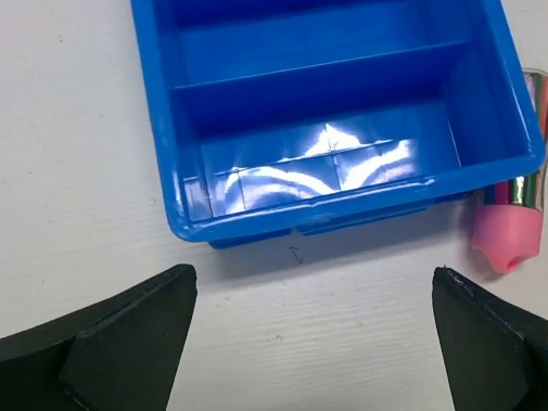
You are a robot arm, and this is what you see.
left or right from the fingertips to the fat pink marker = right
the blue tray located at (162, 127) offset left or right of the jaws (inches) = left by 3.2
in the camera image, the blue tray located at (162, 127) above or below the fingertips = above
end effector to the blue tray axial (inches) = 3.8
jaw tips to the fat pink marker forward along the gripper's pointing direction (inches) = 3.8
